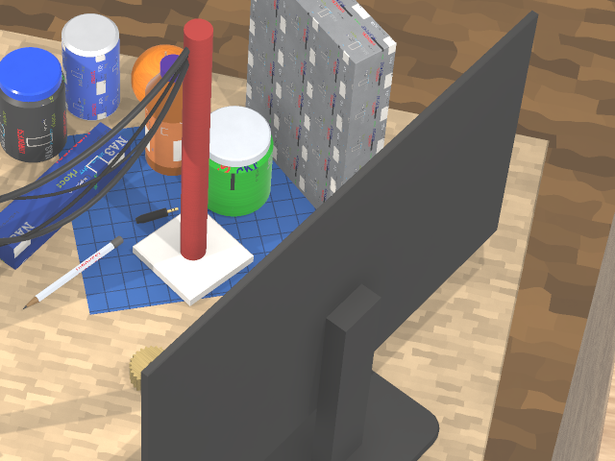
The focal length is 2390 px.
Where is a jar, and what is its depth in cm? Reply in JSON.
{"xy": [32, 105], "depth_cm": 268.2}
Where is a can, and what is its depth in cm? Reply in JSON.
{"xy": [91, 66], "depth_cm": 273.0}
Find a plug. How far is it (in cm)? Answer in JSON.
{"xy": [154, 215], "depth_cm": 272.0}
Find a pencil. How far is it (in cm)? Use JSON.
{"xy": [75, 271], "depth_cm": 266.7}
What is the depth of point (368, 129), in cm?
260.4
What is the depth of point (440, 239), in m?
2.466
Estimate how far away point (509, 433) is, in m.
3.554
